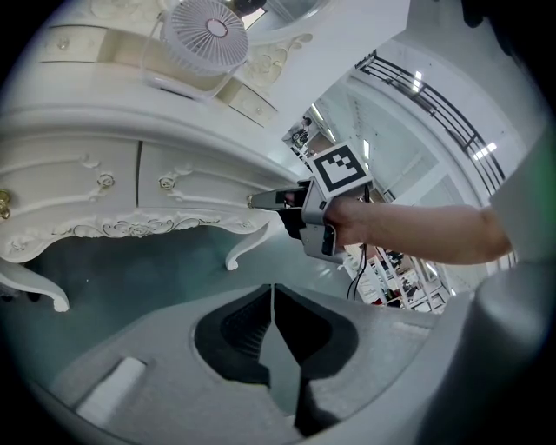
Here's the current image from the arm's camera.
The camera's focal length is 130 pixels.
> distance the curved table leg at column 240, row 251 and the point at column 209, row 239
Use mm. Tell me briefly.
328 millimeters or so.
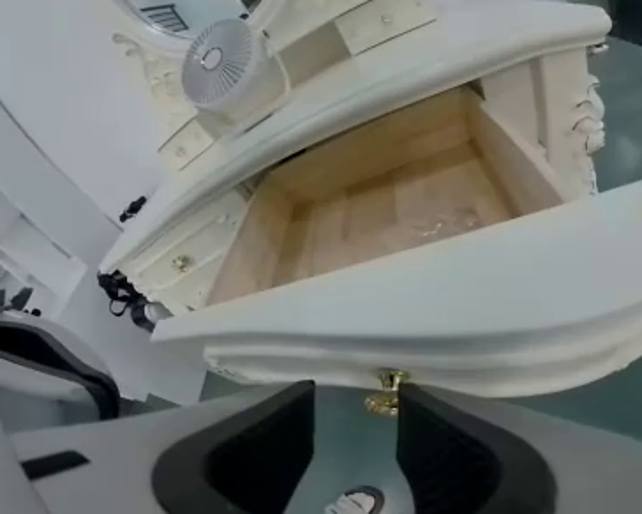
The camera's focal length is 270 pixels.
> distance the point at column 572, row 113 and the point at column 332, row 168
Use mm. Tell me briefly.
320 millimeters or so.
